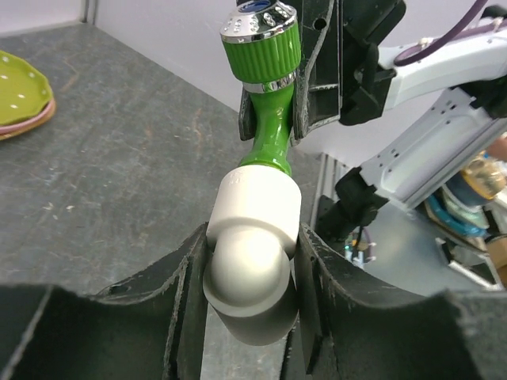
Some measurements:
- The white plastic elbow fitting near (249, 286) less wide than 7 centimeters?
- Yes.
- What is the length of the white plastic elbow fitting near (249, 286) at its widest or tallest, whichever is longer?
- 7 centimeters.
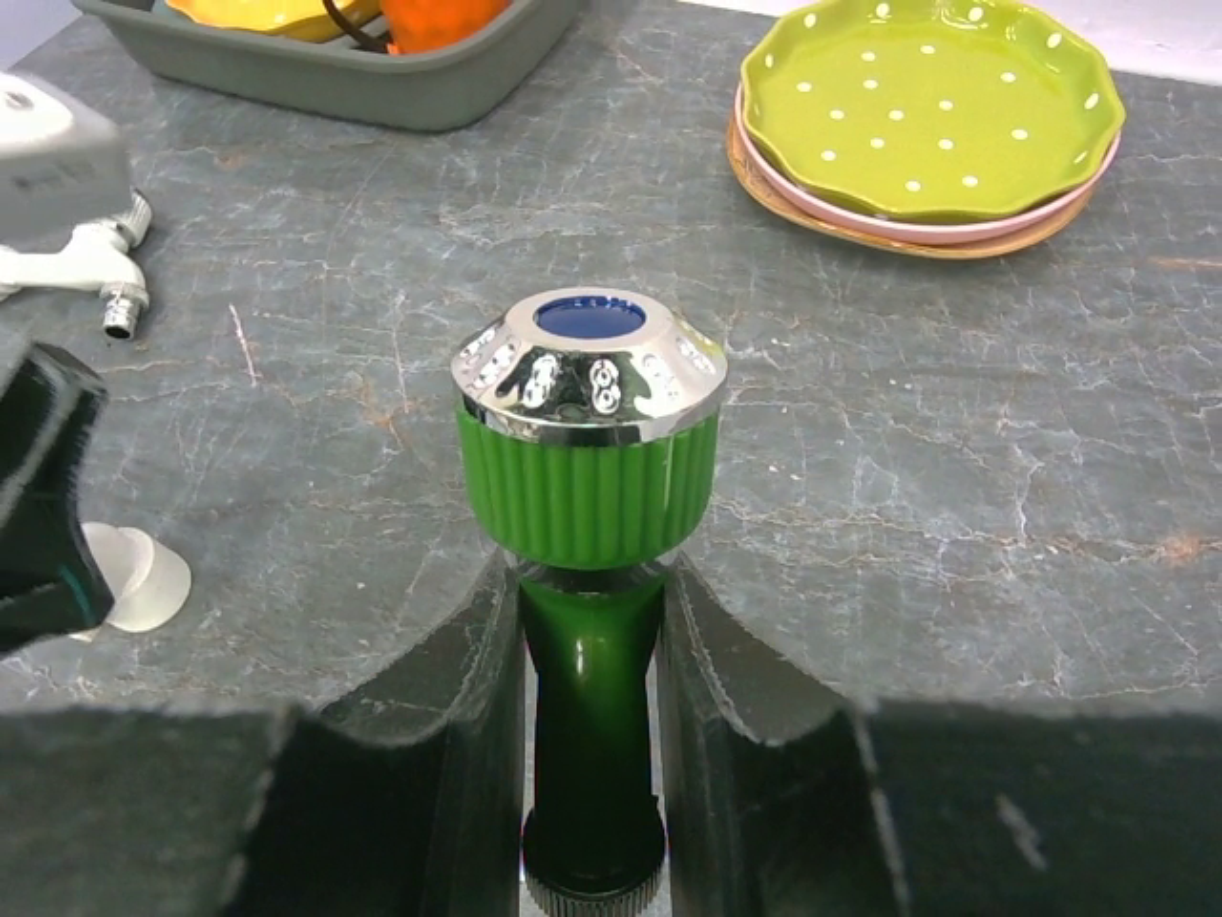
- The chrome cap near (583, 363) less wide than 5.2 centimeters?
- Yes.
